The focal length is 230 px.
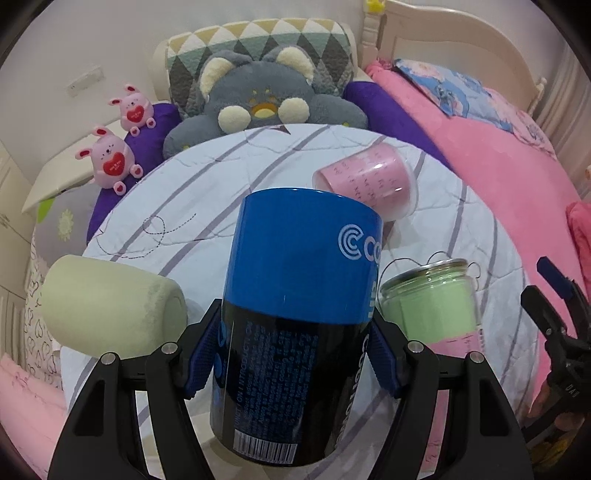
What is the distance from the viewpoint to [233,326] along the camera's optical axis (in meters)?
0.08

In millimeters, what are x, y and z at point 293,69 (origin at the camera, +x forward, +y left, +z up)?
(559, -8, 536)

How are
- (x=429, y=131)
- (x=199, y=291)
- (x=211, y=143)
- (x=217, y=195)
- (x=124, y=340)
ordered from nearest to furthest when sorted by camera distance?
(x=124, y=340), (x=199, y=291), (x=217, y=195), (x=211, y=143), (x=429, y=131)

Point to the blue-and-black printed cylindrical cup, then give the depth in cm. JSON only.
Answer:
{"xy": [299, 318], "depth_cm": 6.9}

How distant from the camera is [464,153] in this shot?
0.49 metres

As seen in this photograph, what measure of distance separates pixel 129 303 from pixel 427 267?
0.17 m

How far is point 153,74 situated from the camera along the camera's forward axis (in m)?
0.54

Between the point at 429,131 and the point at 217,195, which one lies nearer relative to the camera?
the point at 217,195

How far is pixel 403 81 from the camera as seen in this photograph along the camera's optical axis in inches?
26.84

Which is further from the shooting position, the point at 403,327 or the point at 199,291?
the point at 199,291

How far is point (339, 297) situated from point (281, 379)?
0.111ft

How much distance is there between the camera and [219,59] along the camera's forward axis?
509mm

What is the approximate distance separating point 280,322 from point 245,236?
0.110ft

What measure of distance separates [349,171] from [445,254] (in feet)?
0.41

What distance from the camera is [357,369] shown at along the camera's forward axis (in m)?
0.08

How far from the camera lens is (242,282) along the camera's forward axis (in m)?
0.08

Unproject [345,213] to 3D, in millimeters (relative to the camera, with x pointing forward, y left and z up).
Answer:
(76, -19, 10)

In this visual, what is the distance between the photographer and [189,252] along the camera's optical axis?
0.18m
